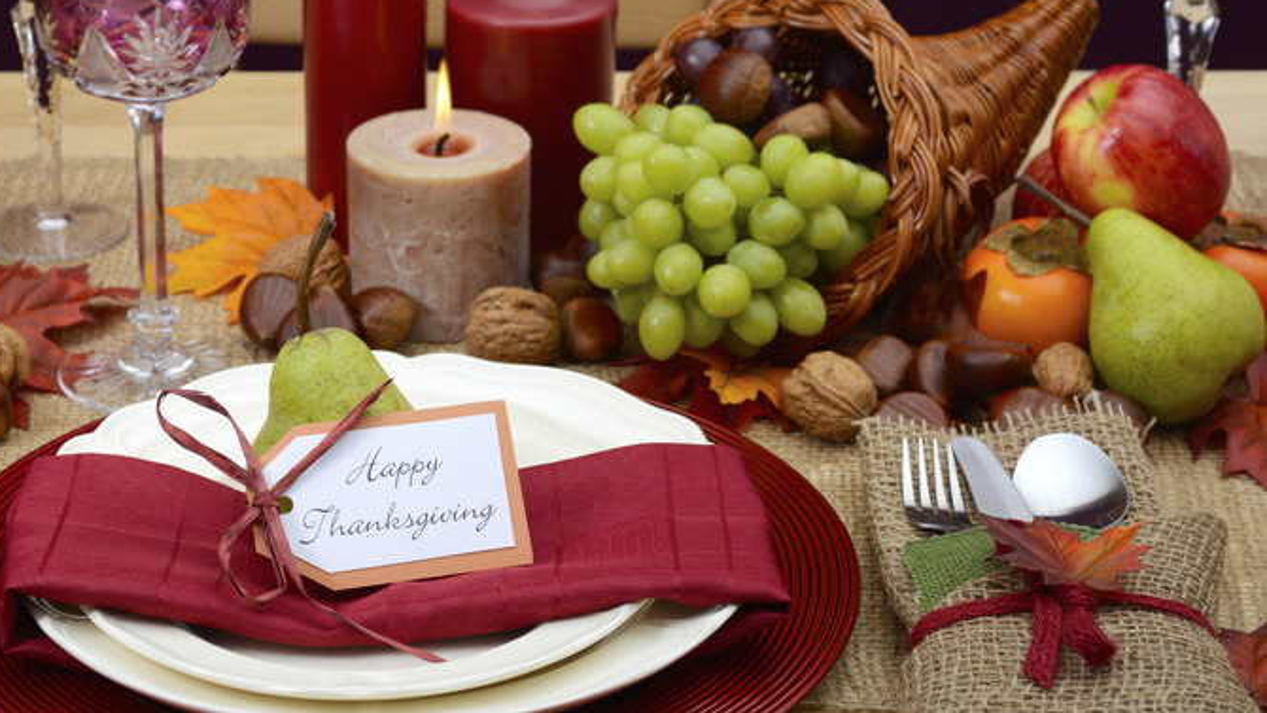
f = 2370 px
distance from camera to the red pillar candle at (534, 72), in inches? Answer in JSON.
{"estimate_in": 42}
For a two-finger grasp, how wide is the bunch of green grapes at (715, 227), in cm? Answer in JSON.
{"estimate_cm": 11}
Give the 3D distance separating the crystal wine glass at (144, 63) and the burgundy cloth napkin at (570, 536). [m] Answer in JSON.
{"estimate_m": 0.26}
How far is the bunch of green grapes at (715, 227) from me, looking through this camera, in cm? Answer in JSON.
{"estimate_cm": 95}
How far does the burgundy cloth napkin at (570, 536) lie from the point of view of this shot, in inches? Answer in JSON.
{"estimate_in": 31}
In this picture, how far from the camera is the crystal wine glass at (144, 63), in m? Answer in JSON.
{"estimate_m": 0.90}
